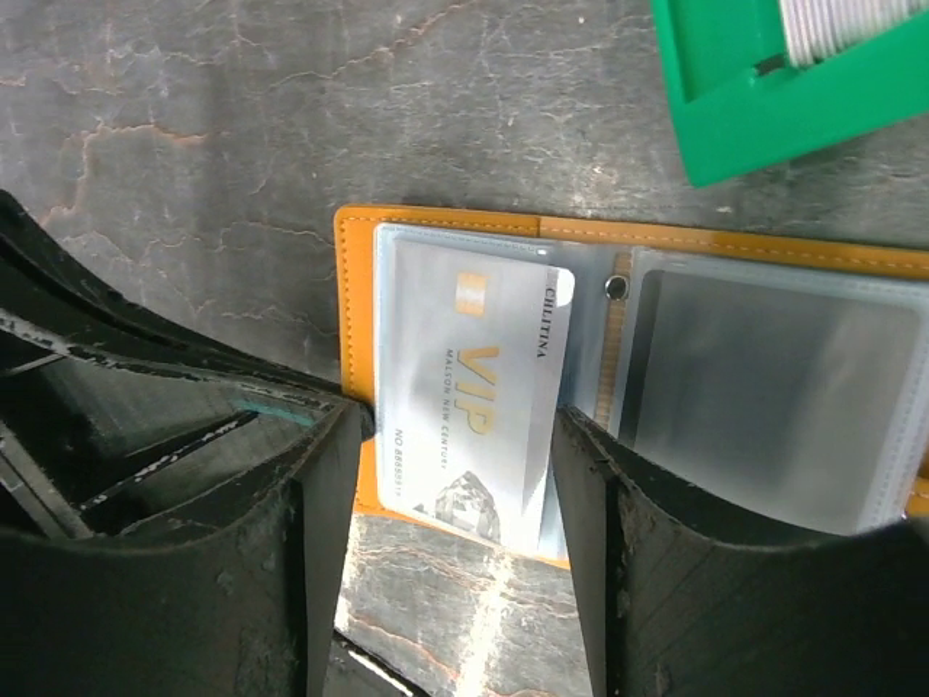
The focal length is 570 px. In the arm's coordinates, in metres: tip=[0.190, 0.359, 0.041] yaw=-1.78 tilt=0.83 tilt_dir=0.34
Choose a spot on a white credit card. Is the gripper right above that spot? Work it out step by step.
White credit card: pixel (469, 325)
Where the gripper would land: (474, 406)
Offset right in the image ~ 0.000 m
Offset up in the image ~ 0.024 m
Image right, in the arm's axes = (cos(yaw), sin(yaw)) = (cos(-1.78), sin(-1.78)) = (-0.208, -0.978)
Image up, in the arm's axes = (-sin(yaw), cos(yaw)) = (0.978, -0.208)
Move = offset right * image right + offset up * image up = 0.000 * (-0.208, -0.978) + 0.024 * (0.978, -0.208) = (0.023, -0.005) m
Target = tip + move = (0.190, 0.359) + (0.023, -0.005) = (0.213, 0.354) m
Distance to move = sqrt(0.023**2 + (-0.005)**2) = 0.024 m
Lined up (within 0.02 m)? 0.024 >= 0.02, so no
